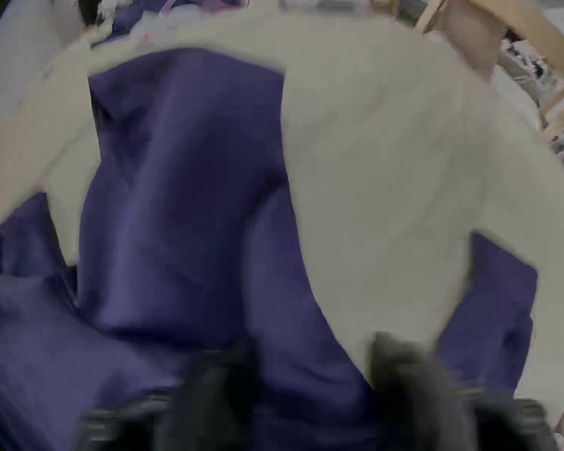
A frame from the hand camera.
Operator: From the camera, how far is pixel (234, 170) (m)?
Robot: 0.141 meters
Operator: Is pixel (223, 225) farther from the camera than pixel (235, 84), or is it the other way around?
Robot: pixel (235, 84)
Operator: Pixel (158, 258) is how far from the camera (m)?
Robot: 0.119 meters
